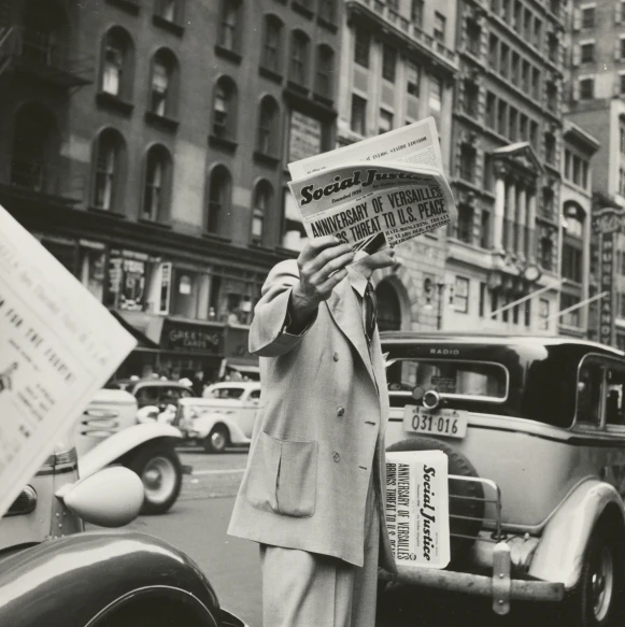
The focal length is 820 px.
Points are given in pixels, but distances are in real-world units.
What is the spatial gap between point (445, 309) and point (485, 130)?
7.30 metres

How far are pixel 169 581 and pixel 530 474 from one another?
3.00 m

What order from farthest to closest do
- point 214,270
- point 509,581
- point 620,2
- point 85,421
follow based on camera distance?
point 214,270 > point 620,2 > point 85,421 > point 509,581

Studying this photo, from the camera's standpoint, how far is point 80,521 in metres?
2.73

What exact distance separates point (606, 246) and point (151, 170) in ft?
66.3

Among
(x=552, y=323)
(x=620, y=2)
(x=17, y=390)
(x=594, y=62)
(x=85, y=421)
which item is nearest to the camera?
(x=17, y=390)

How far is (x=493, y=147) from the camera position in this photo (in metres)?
34.1

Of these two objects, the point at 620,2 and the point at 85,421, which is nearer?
the point at 85,421

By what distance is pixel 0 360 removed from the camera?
92cm

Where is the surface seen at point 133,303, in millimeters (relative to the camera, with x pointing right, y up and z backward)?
(-4768, 259, -21950)

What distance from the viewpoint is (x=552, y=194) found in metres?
39.5

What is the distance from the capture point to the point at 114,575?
2069mm

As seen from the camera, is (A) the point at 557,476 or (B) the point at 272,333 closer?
(B) the point at 272,333

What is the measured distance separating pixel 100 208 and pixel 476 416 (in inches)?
657

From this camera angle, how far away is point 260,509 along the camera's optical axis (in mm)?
2291

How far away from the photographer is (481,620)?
5.07m

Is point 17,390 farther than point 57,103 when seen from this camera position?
No

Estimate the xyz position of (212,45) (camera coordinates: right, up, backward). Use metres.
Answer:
(-2.97, 7.94, -24.34)

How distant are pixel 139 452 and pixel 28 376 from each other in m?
6.91

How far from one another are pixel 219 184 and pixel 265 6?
592 centimetres

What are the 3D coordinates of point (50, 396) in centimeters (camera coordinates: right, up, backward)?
(-29, -9, -91)

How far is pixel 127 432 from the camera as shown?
742 cm

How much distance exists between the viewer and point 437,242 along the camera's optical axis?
31.6 metres
